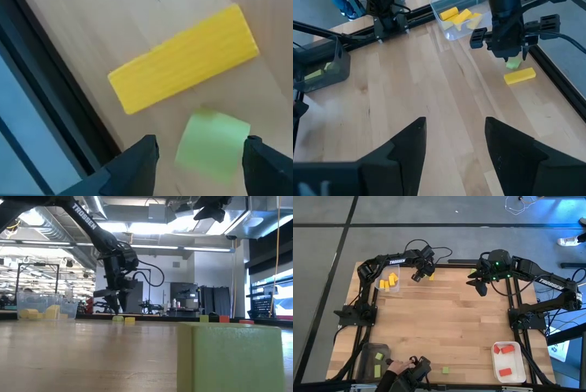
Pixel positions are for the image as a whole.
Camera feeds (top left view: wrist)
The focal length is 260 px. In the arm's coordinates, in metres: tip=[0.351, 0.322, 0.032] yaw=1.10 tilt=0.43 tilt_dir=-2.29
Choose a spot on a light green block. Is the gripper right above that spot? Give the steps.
Light green block: pixel (211, 147)
Spot straight below the gripper: (214, 131)
Gap right in the image ≈ -0.001 m
Gap up in the image ≈ -0.009 m
Image right, in the arm's axes = (cos(yaw), sin(yaw)) = (cos(1.10), sin(1.10)) = (0.454, 0.891)
Image up, in the arm's axes = (-sin(yaw), cos(yaw)) = (-0.891, 0.454)
Move = gap right × image right + gap up × image up = -0.001 × (0.454, 0.891) + (-0.009) × (-0.891, 0.454) = (0.008, -0.005) m
Target = tip + move = (0.351, 0.322) + (0.008, -0.005) = (0.359, 0.317) m
Distance to move = √(0.008² + (-0.005)²) = 0.009 m
Lined up (within 0.02 m)? 0.009 < 0.02, so yes
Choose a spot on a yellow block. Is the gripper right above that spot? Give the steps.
Yellow block: pixel (184, 69)
Spot straight below the gripper: (214, 131)
Gap right in the image ≈ -0.014 m
Gap up in the image ≈ 0.031 m
Image right, in the arm's axes = (cos(yaw), sin(yaw)) = (cos(1.10), sin(1.10)) = (0.454, 0.891)
Image up, in the arm's axes = (-sin(yaw), cos(yaw)) = (-0.891, 0.454)
Move = gap right × image right + gap up × image up = -0.014 × (0.454, 0.891) + 0.031 × (-0.891, 0.454) = (-0.034, 0.002) m
Target = tip + move = (0.351, 0.322) + (-0.034, 0.002) = (0.317, 0.324) m
Distance to move = √((-0.034)² + 0.002²) = 0.034 m
Lined up (within 0.02 m)? 0.034 ≥ 0.02, so no
